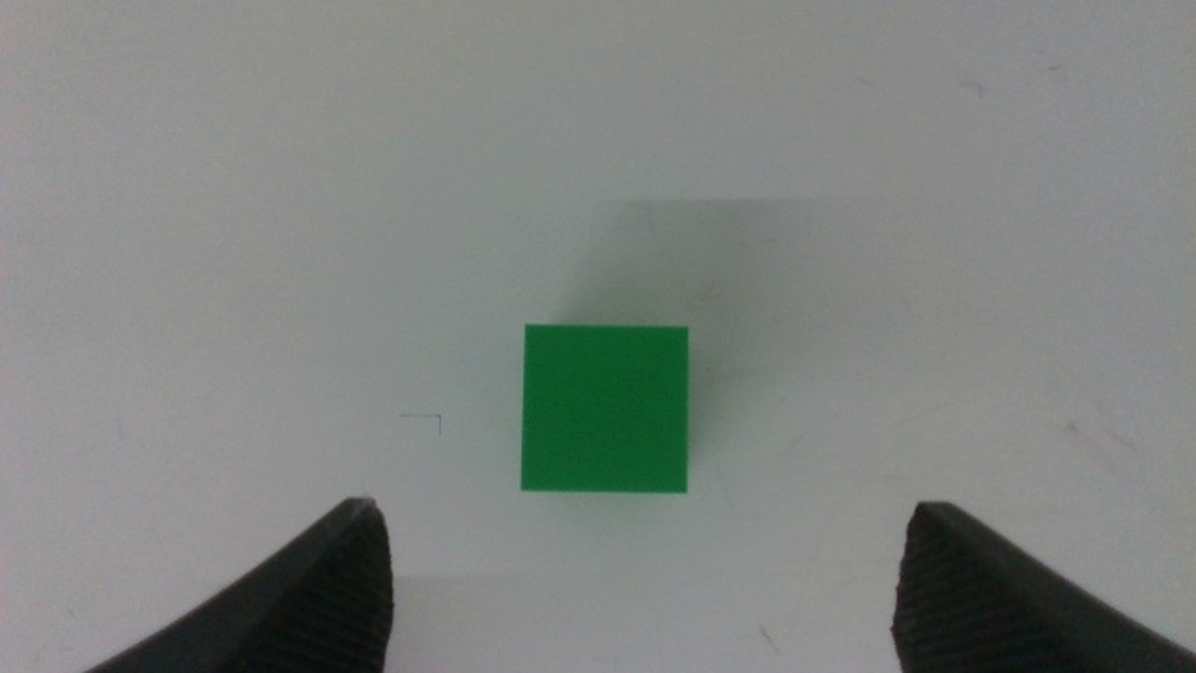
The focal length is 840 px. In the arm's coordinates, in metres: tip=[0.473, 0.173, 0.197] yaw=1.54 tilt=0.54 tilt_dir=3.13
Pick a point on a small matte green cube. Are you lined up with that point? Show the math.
Small matte green cube: pixel (606, 434)
Where the gripper would land: (624, 528)
Gap right in the picture ≈ -0.006 m
Gap up in the picture ≈ 0.028 m
Picture right, in the arm's axes = (cos(yaw), sin(yaw)) = (cos(1.54), sin(1.54)) = (0.031, 1.000)
Picture up, in the arm's axes = (-sin(yaw), cos(yaw)) = (-1.000, 0.031)
Move = gap right × picture right + gap up × picture up = -0.006 × (0.031, 1.000) + 0.028 × (-1.000, 0.031) = (-0.028, -0.005) m
New position = tip + move = (0.473, 0.173) + (-0.028, -0.005) = (0.445, 0.168) m
Length of the move = √((-0.028)² + (-0.005)²) = 0.028 m
Lined up (within 0.02 m)? 0.028 ≥ 0.02, so no
